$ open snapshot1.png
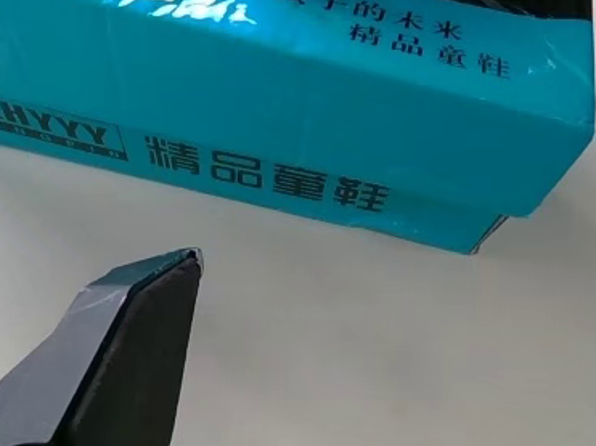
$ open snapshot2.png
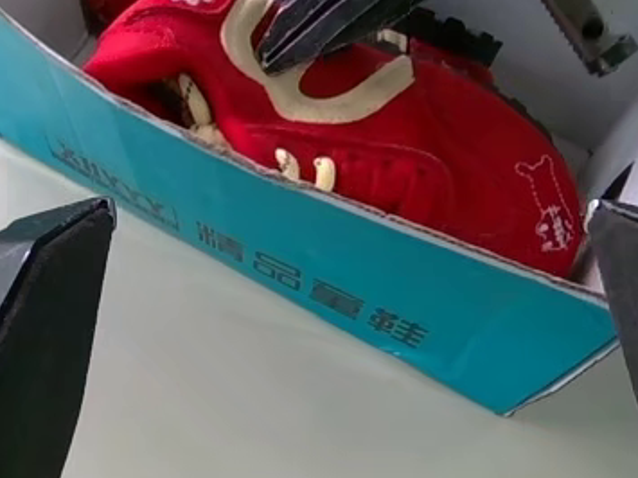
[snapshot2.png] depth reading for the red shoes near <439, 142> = 8.5 inches
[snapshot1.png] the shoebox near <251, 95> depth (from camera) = 6.2 inches
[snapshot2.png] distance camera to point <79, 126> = 7.9 inches
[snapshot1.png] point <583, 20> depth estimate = 6.1 inches
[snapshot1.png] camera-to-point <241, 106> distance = 6.4 inches
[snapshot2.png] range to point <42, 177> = 9.0 inches
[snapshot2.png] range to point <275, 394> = 8.2 inches
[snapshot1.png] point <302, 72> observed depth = 5.8 inches
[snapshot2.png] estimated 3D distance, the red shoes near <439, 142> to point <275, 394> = 3.5 inches
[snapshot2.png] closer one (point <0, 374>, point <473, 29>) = point <0, 374>
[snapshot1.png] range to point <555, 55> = 5.8 inches
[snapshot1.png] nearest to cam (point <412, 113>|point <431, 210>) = point <412, 113>
